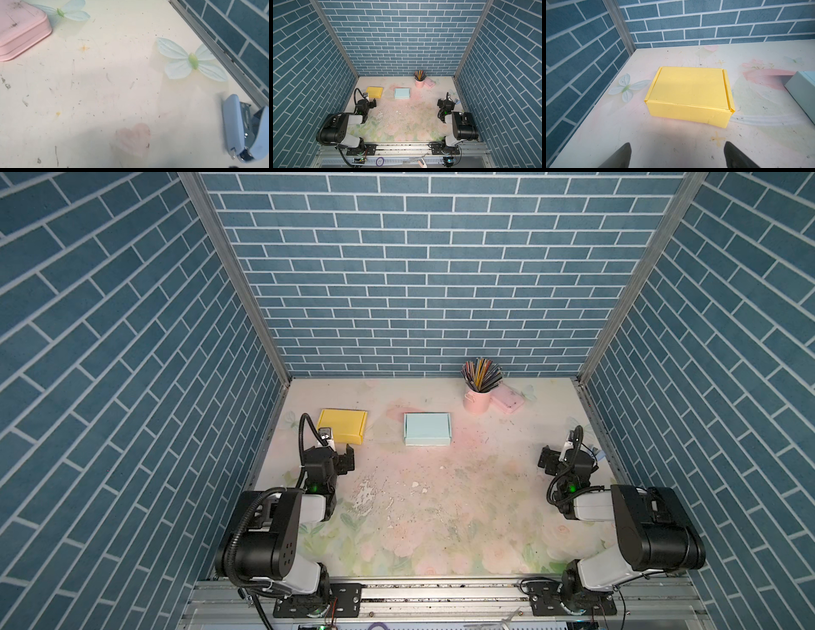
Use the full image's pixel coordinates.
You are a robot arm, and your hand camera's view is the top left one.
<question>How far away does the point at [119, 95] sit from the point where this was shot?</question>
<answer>About 20.9 cm.</answer>
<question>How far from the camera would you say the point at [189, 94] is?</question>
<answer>Around 21.3 cm.</answer>
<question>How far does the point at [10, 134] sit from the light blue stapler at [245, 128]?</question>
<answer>About 23.2 cm apart.</answer>
